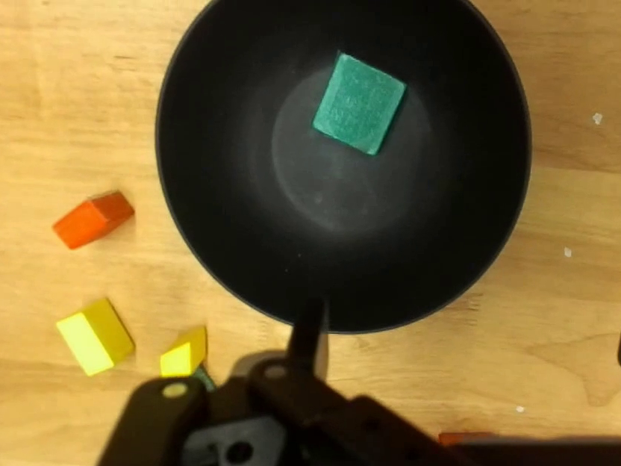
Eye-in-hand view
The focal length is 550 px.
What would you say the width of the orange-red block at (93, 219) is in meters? About 0.021 meters
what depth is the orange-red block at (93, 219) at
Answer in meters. About 0.293 meters
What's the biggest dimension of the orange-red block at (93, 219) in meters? About 0.041 meters
